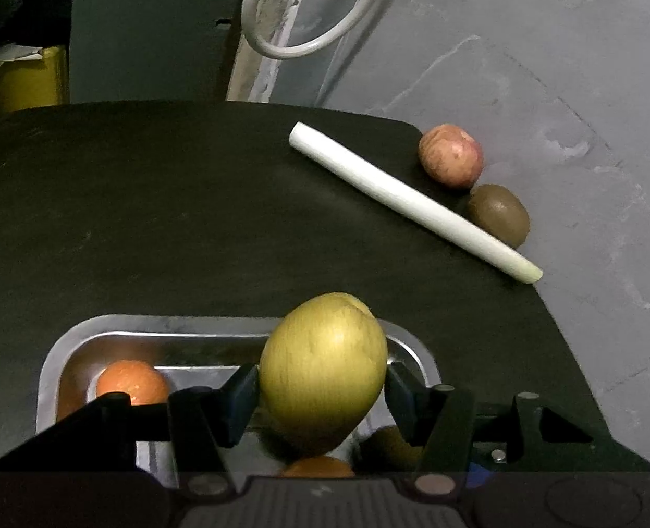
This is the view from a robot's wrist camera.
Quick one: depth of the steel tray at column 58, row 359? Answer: 14.1 centimeters
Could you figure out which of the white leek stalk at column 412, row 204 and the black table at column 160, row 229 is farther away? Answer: the white leek stalk
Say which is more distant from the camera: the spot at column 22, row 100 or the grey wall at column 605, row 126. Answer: the spot at column 22, row 100
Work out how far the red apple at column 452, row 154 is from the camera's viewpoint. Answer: 34.4 centimeters
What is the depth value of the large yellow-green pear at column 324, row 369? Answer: 13.1 centimeters
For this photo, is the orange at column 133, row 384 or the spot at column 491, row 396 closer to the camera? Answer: the orange at column 133, row 384
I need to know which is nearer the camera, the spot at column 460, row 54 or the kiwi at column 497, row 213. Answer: the kiwi at column 497, row 213
